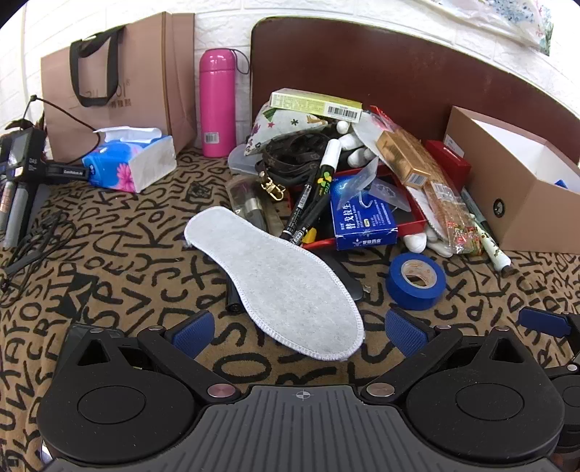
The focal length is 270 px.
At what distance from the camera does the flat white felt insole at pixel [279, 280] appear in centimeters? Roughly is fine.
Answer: Roughly 22 centimeters
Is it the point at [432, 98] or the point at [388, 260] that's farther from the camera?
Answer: The point at [432, 98]
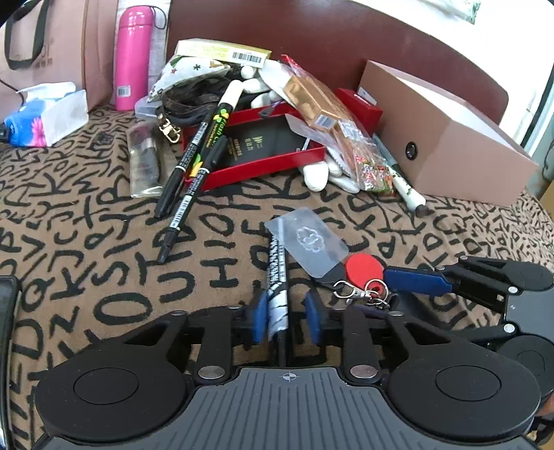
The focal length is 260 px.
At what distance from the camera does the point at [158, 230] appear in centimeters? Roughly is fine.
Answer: Roughly 19 centimeters
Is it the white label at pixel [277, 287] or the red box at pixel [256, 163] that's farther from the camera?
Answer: The red box
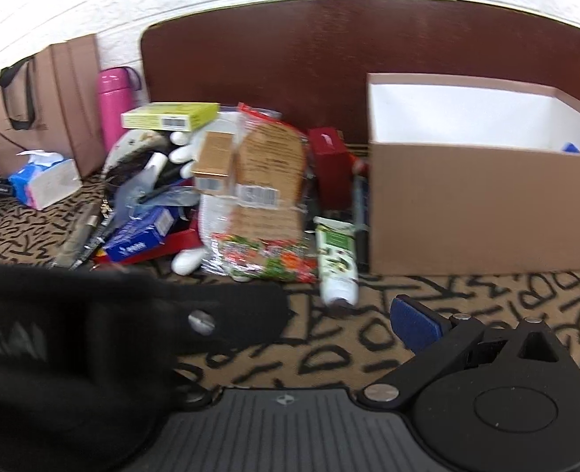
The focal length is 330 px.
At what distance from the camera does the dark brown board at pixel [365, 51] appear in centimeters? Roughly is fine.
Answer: Roughly 40 centimeters
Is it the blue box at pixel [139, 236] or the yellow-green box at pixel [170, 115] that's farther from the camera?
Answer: The yellow-green box
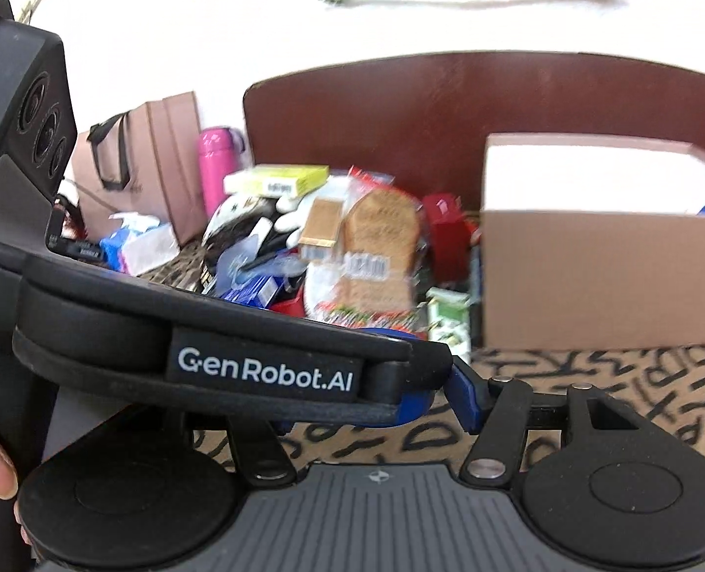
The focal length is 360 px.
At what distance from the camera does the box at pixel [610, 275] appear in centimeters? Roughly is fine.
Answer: Roughly 20 centimeters
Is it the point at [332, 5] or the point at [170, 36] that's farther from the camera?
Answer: The point at [170, 36]
